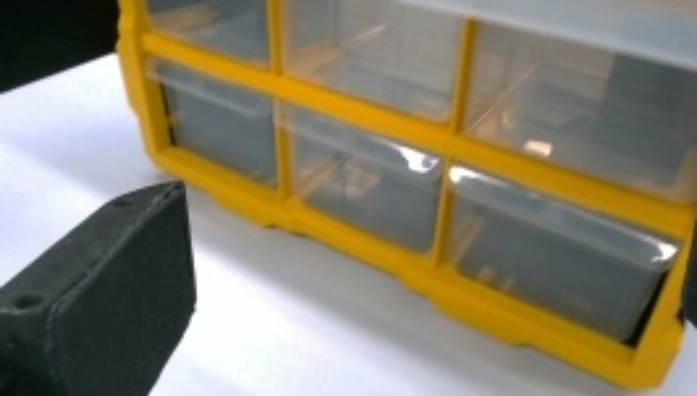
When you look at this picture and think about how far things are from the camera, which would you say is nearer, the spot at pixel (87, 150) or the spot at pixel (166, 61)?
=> The spot at pixel (166, 61).
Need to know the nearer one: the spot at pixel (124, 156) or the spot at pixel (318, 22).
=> The spot at pixel (318, 22).
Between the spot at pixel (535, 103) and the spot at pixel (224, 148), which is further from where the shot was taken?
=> The spot at pixel (224, 148).
